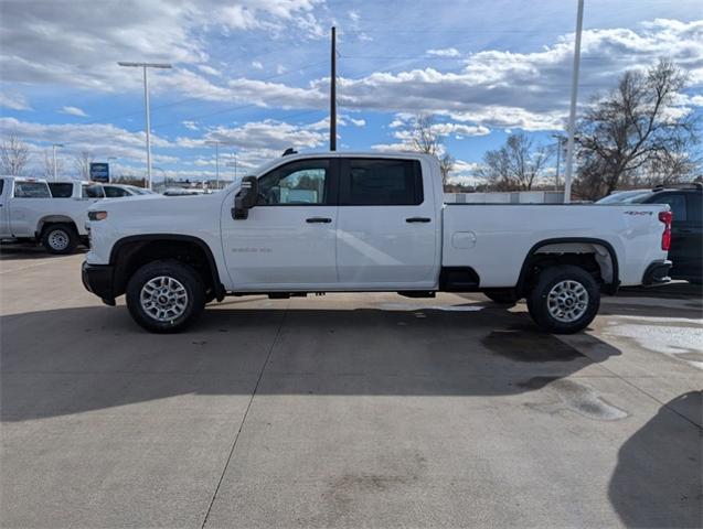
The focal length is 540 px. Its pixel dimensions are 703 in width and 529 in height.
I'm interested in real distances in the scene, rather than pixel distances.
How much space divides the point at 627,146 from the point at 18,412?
5143cm

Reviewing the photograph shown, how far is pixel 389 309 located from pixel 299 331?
179 centimetres

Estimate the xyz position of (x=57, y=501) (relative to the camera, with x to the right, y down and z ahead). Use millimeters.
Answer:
(-1571, 1273, 2875)

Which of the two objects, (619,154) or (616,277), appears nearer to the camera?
(616,277)

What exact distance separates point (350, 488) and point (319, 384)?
165cm

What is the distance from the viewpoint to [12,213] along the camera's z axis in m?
14.0

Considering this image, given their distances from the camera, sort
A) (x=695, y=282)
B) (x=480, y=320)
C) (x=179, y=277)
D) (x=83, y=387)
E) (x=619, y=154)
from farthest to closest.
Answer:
(x=619, y=154), (x=695, y=282), (x=480, y=320), (x=179, y=277), (x=83, y=387)

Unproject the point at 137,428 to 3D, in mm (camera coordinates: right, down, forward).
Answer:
(-1504, 1151, 3773)

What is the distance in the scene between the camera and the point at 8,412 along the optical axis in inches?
157

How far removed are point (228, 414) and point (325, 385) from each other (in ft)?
3.06

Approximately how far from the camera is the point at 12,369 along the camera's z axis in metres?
4.95

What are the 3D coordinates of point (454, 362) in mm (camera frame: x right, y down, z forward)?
(1013, 964, 5301)

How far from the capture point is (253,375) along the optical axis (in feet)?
15.9

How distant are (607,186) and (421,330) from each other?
47.5m

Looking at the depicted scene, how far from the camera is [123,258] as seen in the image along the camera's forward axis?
6098 millimetres

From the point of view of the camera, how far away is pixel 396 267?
6188mm

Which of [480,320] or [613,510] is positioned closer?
[613,510]

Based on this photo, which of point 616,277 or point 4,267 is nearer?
point 616,277

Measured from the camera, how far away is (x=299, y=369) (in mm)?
5016

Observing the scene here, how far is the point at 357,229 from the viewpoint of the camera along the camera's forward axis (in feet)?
19.8

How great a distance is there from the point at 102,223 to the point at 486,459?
4770mm

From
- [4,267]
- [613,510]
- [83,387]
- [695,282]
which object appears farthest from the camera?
[4,267]

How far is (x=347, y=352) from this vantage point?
5.57 meters
